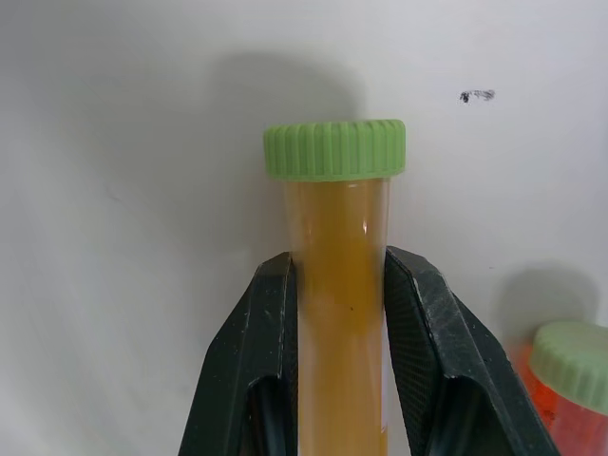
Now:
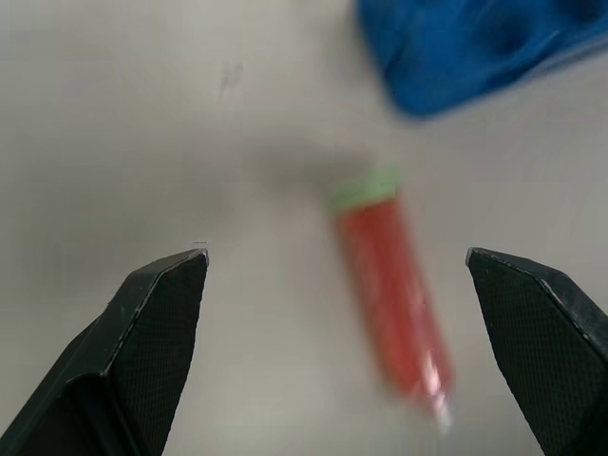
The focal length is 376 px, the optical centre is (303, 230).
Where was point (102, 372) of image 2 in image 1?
on the gripper
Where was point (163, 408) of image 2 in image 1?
on the gripper
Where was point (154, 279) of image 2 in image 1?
on the gripper
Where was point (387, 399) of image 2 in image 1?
out of view
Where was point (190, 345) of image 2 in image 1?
on the gripper
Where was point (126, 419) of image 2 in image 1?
on the gripper
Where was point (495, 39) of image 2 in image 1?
out of view
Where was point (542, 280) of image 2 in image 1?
on the gripper
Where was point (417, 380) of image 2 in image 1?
out of view
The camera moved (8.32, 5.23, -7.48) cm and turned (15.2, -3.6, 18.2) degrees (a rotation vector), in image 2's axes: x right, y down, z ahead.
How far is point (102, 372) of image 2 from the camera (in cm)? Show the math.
Same point in image 1: it moves with the camera, so can't triangulate
Depth ≈ 5.5 cm
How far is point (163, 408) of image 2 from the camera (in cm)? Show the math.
Same point in image 1: it moves with the camera, so can't triangulate
Depth ≈ 7.0 cm
